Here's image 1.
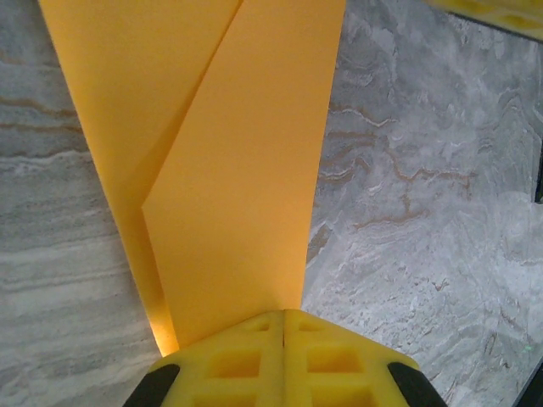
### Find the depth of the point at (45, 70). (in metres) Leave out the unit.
0.056

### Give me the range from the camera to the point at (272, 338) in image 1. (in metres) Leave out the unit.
0.073

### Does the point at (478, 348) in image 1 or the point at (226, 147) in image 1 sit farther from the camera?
point at (478, 348) in image 1

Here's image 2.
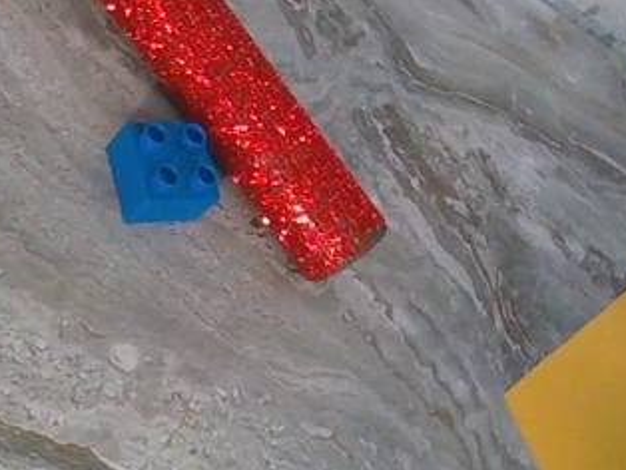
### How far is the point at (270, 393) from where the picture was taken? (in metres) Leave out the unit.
0.290

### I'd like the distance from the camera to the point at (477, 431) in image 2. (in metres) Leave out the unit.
0.352

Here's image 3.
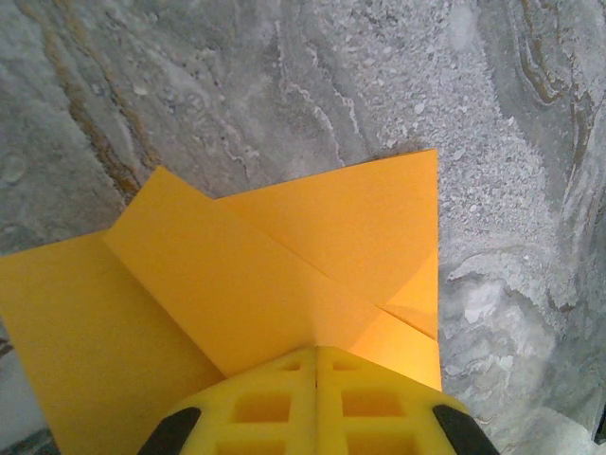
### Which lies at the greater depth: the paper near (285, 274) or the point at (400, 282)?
point at (400, 282)

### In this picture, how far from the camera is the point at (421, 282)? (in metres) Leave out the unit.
0.110

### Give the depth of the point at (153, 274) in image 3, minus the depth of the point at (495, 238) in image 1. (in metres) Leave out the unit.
-0.122

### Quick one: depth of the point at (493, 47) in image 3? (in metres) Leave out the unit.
0.112

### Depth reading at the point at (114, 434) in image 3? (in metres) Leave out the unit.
0.068

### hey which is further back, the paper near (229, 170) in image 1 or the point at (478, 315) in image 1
point at (478, 315) in image 1

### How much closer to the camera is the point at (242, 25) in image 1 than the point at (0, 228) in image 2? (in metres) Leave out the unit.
0.177

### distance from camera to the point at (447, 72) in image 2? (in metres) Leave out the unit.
0.452

